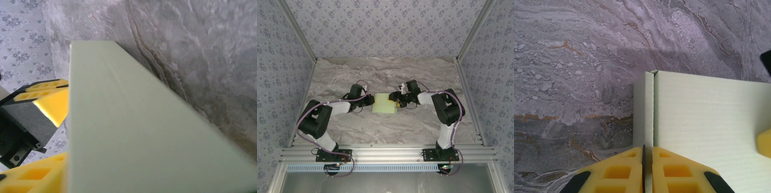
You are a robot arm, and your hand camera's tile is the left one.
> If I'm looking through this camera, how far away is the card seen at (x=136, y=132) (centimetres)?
~6.2 centimetres
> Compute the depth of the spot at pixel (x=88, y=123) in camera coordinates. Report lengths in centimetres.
~6.5 centimetres
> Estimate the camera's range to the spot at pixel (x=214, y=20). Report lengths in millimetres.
~71 millimetres
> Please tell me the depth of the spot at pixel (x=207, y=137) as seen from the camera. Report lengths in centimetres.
~6.2 centimetres
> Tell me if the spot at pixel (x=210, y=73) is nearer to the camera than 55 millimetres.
no
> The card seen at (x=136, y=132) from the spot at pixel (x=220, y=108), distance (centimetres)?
~4.7 centimetres
